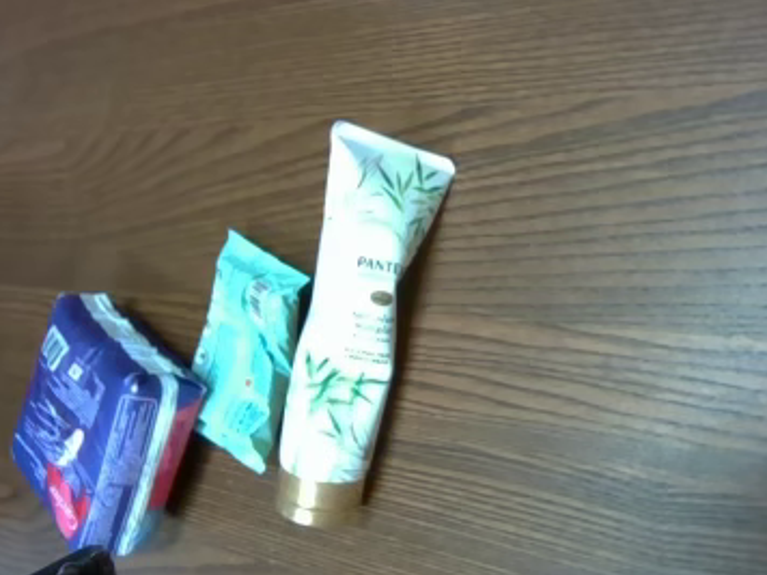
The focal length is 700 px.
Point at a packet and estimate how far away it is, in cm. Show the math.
Position in the image: (242, 362)
Endpoints: (223, 447), (268, 252)
Size in pixels = √((268 − 223)² + (447 − 252)²) = 200 px
Physical size ≈ 12.4 cm
Depth = focal length × physical size ÷ size in pixels = 700 × 12.4 ÷ 200 = 43.4 cm
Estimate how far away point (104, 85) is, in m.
0.547
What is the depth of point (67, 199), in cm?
55.5
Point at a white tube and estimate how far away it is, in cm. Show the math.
Position in the image: (386, 179)
Endpoints: (329, 524), (394, 142)
Size in pixels = √((394 − 329)² + (524 − 142)²) = 387 px
Physical size ≈ 20.9 cm
Depth = focal length × physical size ÷ size in pixels = 700 × 20.9 ÷ 387 = 37.8 cm
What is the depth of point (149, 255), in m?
0.508
